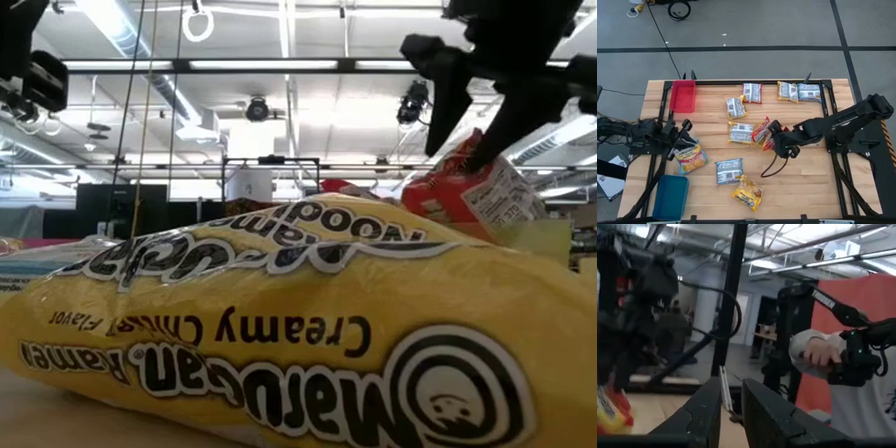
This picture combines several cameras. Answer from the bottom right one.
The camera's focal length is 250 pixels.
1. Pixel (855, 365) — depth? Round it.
Approx. 0.5 metres.
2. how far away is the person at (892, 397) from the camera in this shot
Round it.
Approx. 0.6 metres.
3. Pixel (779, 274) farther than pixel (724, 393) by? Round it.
Approx. 4.6 metres.
